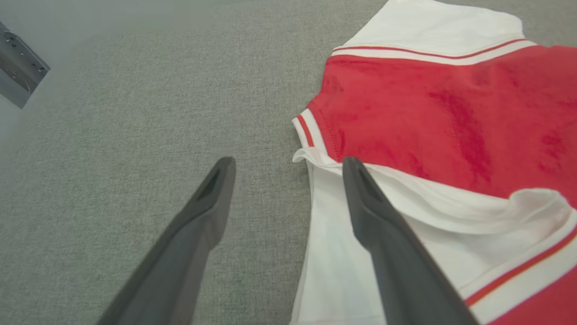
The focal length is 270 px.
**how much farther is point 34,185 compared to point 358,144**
0.027 m

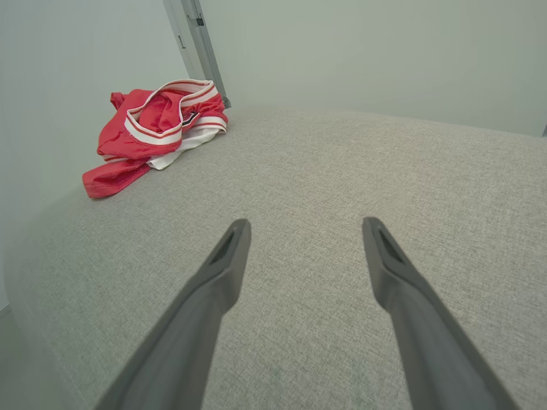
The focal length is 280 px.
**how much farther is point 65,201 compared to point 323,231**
0.166 m

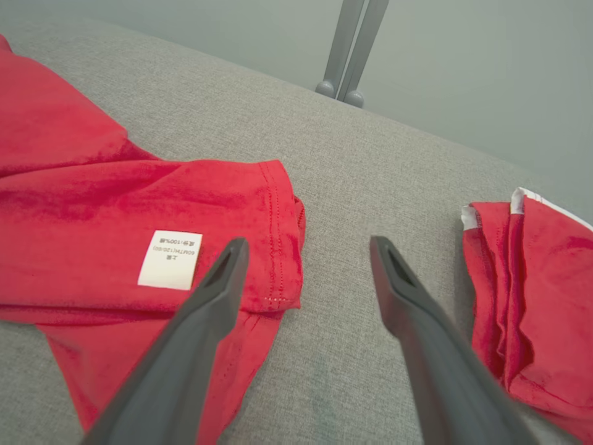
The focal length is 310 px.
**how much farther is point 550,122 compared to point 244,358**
0.445 m

